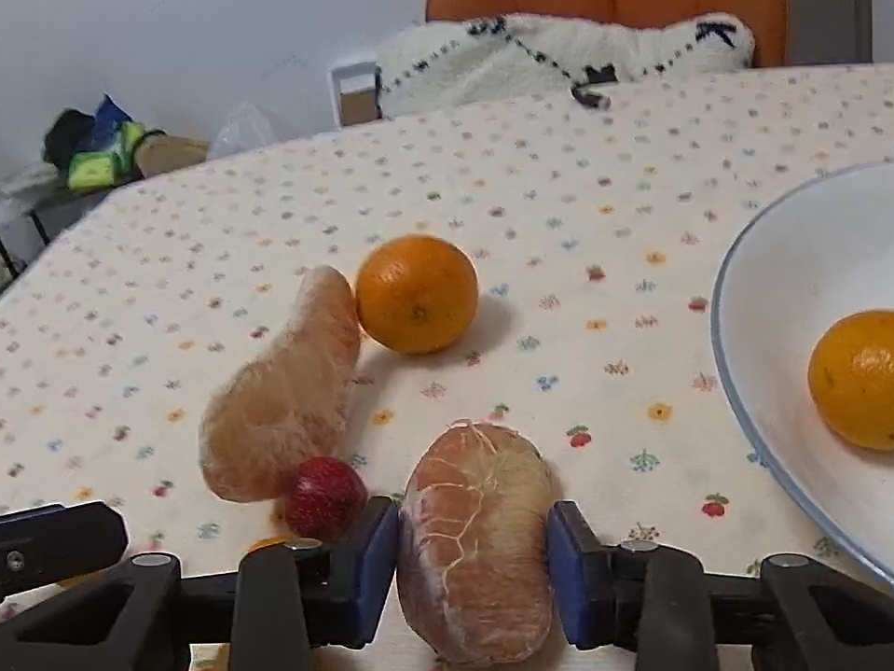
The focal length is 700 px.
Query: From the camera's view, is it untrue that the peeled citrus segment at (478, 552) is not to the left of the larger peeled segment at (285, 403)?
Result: no
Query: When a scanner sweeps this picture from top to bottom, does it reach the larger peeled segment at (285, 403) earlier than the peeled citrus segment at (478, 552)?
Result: yes
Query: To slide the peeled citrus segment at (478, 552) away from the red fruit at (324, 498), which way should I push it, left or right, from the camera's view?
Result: right
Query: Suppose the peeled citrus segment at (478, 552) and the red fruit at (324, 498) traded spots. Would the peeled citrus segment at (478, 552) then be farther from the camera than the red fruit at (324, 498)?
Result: yes
